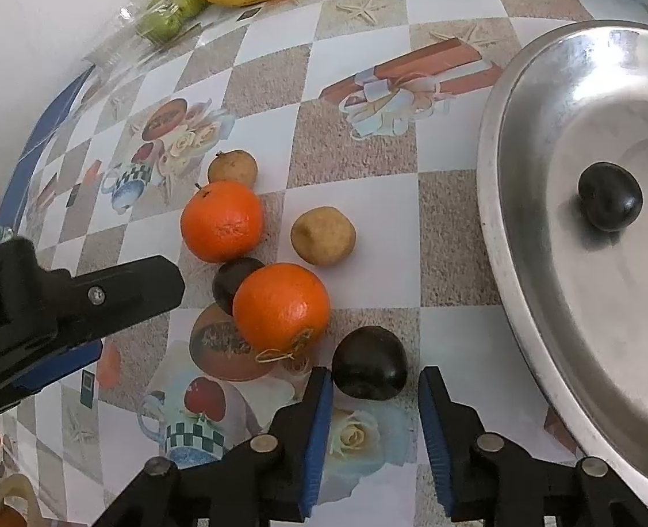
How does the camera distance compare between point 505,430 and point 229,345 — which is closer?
point 505,430

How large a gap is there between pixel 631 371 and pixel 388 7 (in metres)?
0.27

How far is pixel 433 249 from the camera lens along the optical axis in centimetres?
13.9

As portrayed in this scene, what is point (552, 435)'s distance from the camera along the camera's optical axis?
9.7 centimetres

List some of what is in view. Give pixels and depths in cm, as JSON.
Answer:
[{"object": "steel tray", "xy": [510, 132], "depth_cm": 11.4}, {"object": "dark plum", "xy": [609, 196], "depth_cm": 9.8}]

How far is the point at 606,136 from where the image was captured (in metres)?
0.12

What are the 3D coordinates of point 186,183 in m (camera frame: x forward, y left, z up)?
(0.212, 0.090, 0.052)

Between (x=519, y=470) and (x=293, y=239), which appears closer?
(x=519, y=470)

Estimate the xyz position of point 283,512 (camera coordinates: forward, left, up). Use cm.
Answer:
(6.1, 1.0, -5.2)

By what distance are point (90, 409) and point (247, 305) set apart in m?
0.17

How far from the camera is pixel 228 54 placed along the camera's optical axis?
0.25 meters

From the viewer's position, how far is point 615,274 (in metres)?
0.10

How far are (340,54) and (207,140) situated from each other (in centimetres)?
10.3

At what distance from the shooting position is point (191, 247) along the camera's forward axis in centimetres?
15.6

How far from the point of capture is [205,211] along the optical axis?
0.15 m

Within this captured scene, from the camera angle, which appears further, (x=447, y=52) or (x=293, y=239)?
(x=447, y=52)

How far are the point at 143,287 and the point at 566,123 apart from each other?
18.6cm

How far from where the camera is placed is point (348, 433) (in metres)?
0.13
